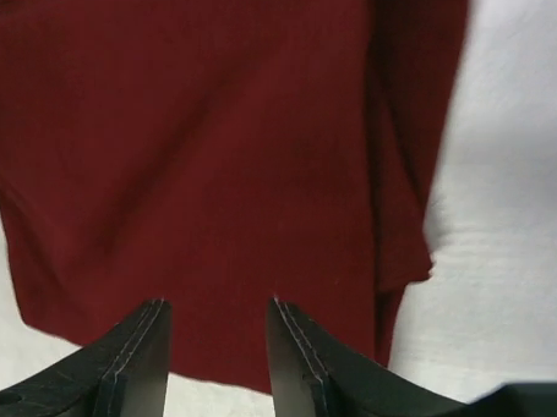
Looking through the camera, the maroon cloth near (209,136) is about 22 centimeters away.
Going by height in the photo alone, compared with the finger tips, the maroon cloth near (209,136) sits higher.
